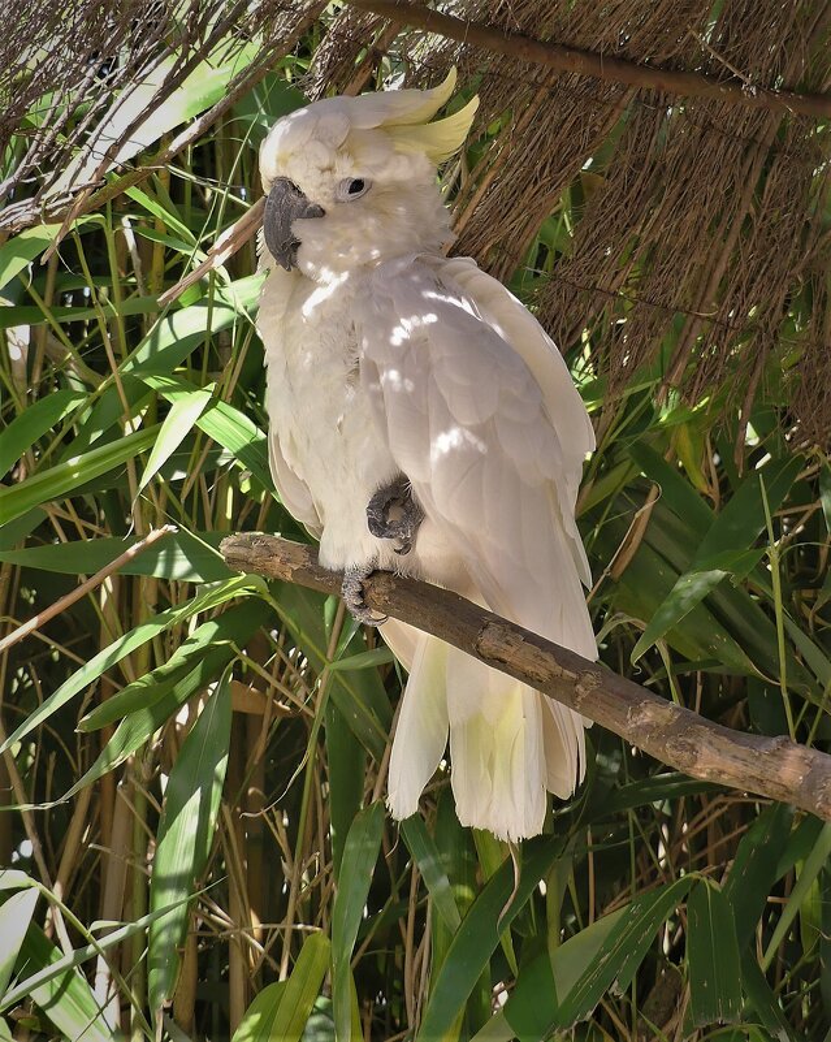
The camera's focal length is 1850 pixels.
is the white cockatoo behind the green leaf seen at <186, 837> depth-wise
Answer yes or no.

no

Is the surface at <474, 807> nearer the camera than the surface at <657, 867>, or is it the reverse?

surface at <474, 807>

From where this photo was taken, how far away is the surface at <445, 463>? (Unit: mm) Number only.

1045

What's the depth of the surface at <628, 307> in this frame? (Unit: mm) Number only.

1174

